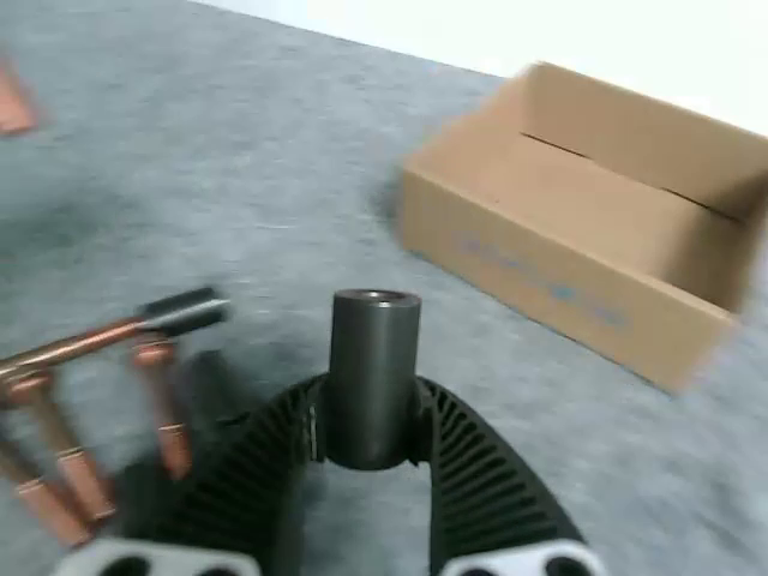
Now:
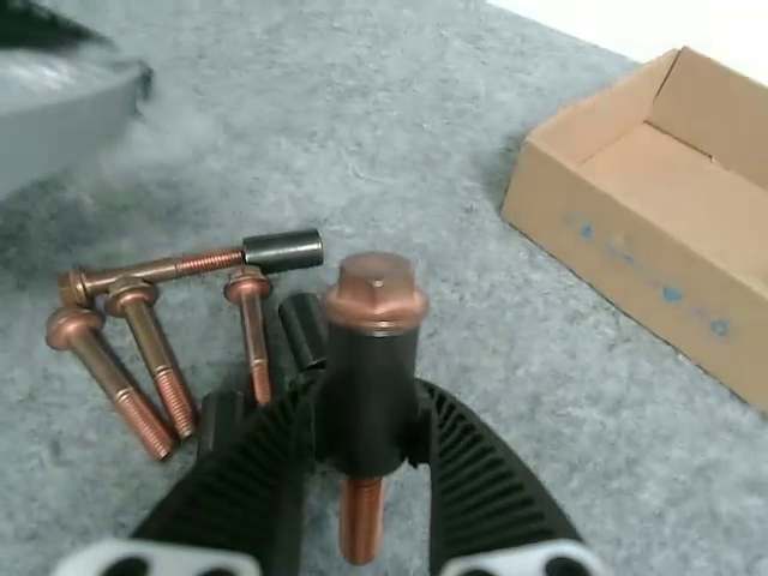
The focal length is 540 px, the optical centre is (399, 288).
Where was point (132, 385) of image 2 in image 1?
[37, 477]
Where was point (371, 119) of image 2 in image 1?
[262, 169]
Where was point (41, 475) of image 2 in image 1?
out of view
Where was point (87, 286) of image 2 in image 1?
out of view
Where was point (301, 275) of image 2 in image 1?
[206, 334]
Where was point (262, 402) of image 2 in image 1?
[177, 473]
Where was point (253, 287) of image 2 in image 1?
[159, 353]
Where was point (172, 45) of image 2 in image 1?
[48, 123]
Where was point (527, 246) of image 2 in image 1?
[428, 269]
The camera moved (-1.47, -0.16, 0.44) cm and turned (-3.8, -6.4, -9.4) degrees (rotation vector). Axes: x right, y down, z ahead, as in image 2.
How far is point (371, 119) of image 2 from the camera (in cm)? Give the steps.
Match in image 1: (262, 169)
Lens distortion: small
Corrected for the turn = (262, 169) rotated by (3.8, 6.4, 9.4) degrees = (347, 118)
Parallax in x = 347 - 371 = -24 px
Pixels from centre = 347 - 399 = -52 px
Depth = (focal length × move right - pixels from centre × move ahead) / parallax = (540 × (-1.47) - (-52) × 0.44) / (-24) = (-793.8 - (-22.88)) / (-24) = -770.92 / (-24) = 32.1 cm
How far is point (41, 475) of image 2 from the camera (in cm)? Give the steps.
Match in image 1: out of view, so can't triangulate
Depth ≈ 18.3 cm
